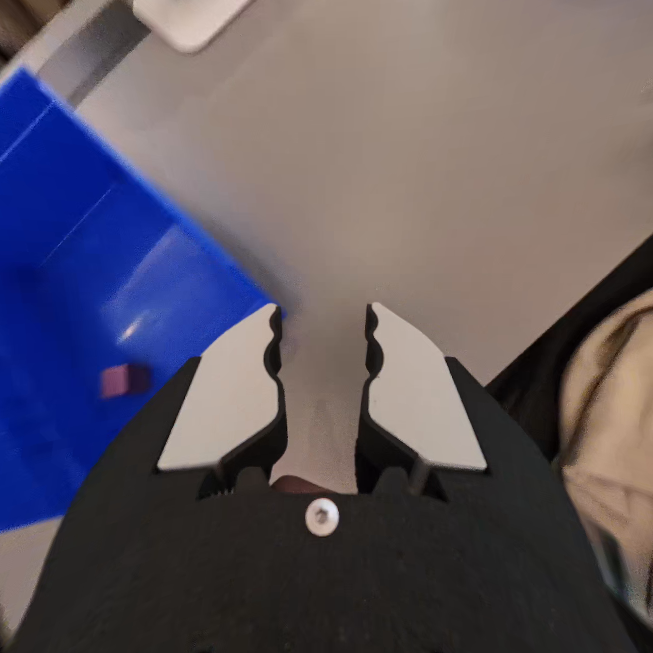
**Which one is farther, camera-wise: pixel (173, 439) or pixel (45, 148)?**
pixel (45, 148)

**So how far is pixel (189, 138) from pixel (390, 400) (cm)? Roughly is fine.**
38 centimetres

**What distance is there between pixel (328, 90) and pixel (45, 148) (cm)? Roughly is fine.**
28 centimetres

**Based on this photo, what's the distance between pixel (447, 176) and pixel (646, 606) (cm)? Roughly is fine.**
43 centimetres

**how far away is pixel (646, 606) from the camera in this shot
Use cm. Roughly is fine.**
25 centimetres

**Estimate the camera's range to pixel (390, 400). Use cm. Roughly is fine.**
8 centimetres

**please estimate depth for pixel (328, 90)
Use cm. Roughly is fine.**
29 centimetres

